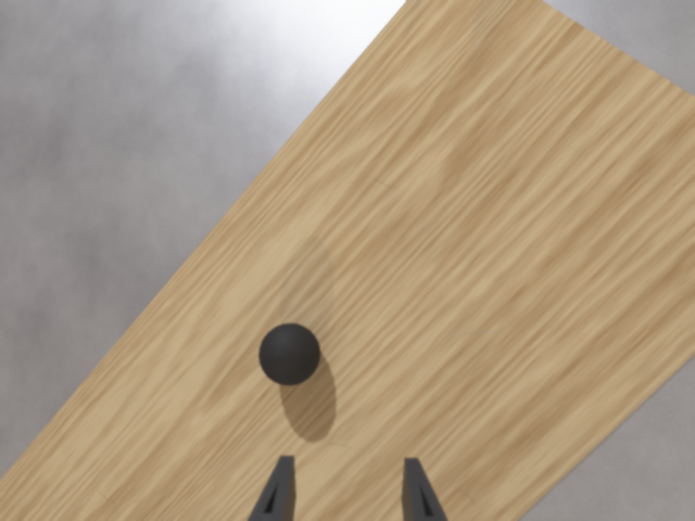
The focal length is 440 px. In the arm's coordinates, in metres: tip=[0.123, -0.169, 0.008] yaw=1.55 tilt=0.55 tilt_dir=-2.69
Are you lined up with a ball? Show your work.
Ball: pixel (289, 354)
Going straight down, the gripper lands at: (402, 402)
Gap right in the image ≈ -0.045 m
Gap up in the image ≈ 0.023 m
Image right, in the arm's axes = (cos(yaw), sin(yaw)) = (cos(1.55), sin(1.55)) = (0.021, 1.000)
Image up, in the arm's axes = (-sin(yaw), cos(yaw)) = (-1.000, 0.021)
Move = gap right · image right + gap up · image up = -0.045 · (0.021, 1.000) + 0.023 · (-1.000, 0.021) = (-0.024, -0.045) m
Target = tip + move = (0.123, -0.169) + (-0.024, -0.045) = (0.099, -0.214) m
Distance to move = √((-0.024)² + (-0.045)²) = 0.051 m
Lined up (within 0.02 m)? 0.051 ≥ 0.02, so no
